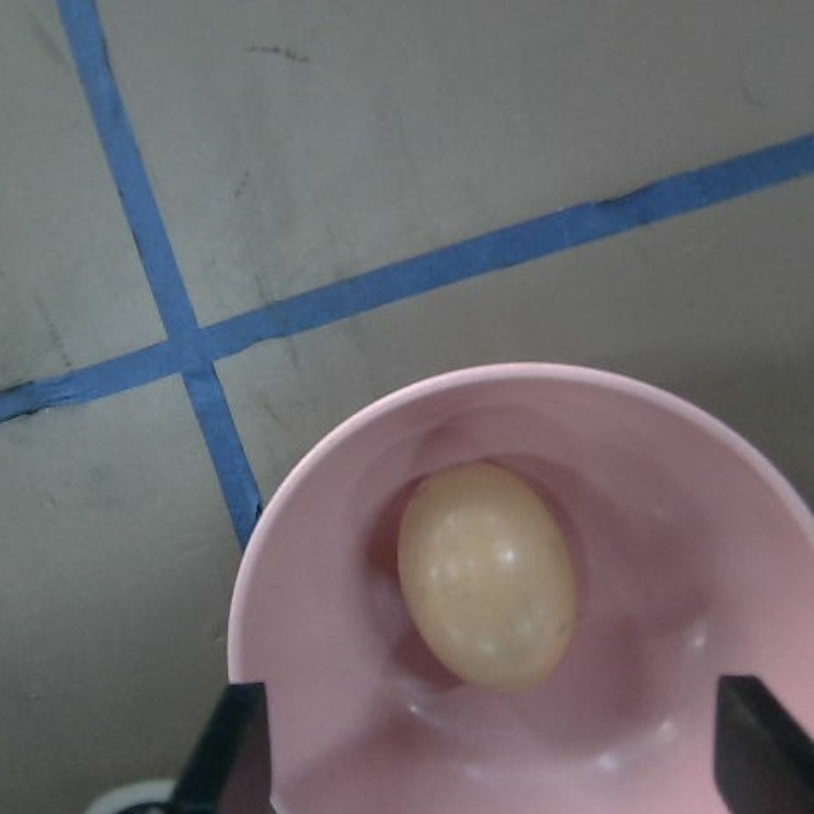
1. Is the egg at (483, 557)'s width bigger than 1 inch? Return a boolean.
True
